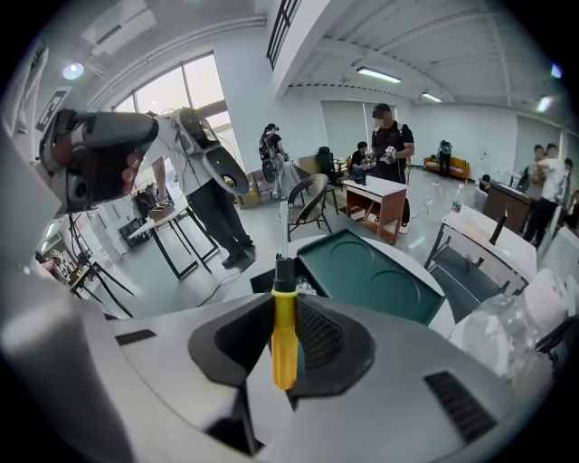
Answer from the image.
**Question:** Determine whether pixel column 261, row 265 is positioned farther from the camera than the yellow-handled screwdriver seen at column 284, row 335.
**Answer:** Yes

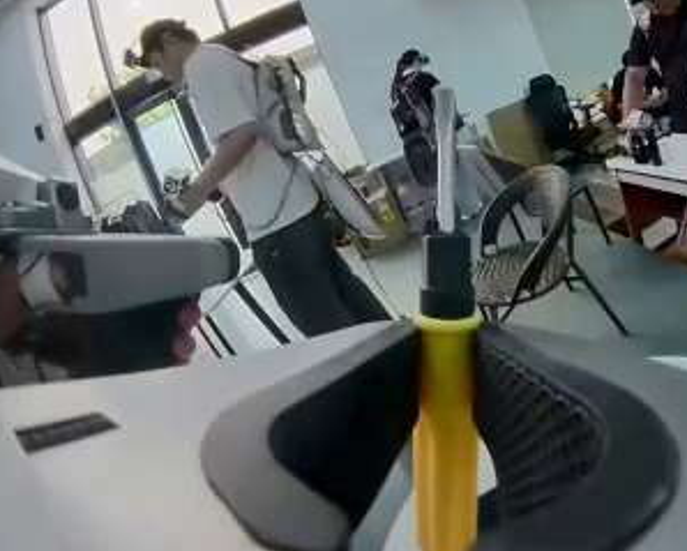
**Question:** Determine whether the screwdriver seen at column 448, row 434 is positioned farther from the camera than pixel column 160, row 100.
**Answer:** No

